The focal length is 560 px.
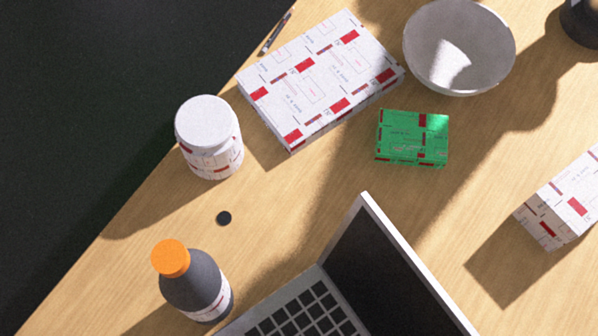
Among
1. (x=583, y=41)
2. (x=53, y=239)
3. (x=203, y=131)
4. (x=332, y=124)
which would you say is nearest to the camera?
(x=203, y=131)

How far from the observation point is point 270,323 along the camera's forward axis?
2.142 ft

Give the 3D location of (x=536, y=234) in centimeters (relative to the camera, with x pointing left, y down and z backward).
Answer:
(-29.8, 8.3, -69.5)

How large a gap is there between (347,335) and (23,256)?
1.019 meters

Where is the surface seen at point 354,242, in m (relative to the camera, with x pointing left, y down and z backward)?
(-0.057, 0.077, -0.575)

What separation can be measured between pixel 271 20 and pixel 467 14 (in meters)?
0.912

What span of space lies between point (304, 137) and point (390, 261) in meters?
0.247

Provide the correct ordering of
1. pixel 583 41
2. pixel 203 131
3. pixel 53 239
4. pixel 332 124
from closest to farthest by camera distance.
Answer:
pixel 203 131 → pixel 332 124 → pixel 583 41 → pixel 53 239

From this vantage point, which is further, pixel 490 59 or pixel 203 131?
pixel 490 59

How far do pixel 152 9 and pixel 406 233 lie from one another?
1.224m

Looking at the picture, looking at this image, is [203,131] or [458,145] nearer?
[203,131]

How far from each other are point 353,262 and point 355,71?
0.289 meters

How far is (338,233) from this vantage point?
59.7 centimetres

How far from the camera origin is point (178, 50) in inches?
62.45

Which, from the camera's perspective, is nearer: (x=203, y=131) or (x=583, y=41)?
(x=203, y=131)

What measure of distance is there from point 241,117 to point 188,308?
313 mm

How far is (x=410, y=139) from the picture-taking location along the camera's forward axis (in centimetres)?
72.8

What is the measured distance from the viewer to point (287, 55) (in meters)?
0.773

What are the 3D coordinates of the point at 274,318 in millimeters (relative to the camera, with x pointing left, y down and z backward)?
(29, 178, -655)

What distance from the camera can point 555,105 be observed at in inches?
30.68

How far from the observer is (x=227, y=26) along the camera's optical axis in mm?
1618

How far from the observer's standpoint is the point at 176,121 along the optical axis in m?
0.654

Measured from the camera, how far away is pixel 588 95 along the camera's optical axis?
0.785 meters
